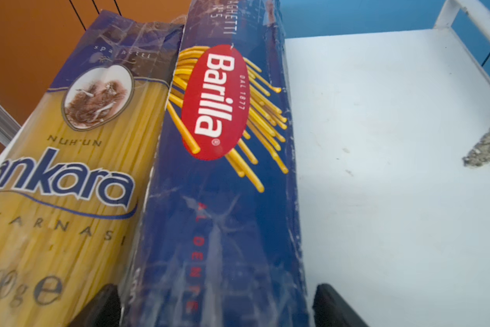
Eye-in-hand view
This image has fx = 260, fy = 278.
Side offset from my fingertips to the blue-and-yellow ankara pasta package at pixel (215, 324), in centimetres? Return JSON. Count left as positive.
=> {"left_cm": 0.2}
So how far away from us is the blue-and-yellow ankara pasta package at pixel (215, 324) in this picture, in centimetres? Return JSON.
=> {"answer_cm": 7.0}
